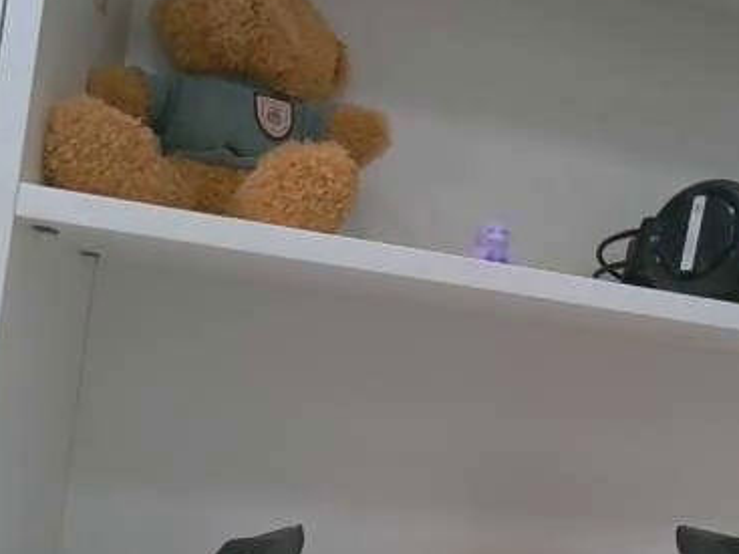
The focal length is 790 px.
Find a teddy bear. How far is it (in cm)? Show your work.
Position in the image: (236, 133)
Endpoints: (103, 68), (381, 114)
Apparent size = sqrt((381 - 103)**2 + (114 - 68)**2) = 282 px
Real size ~ 20.5 cm
Depth = focal length * real size / apparent size = 790 * 20.5 / 282 = 57.4 cm
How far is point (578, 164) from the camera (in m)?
0.77
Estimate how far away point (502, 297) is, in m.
0.53
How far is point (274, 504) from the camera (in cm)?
70.3
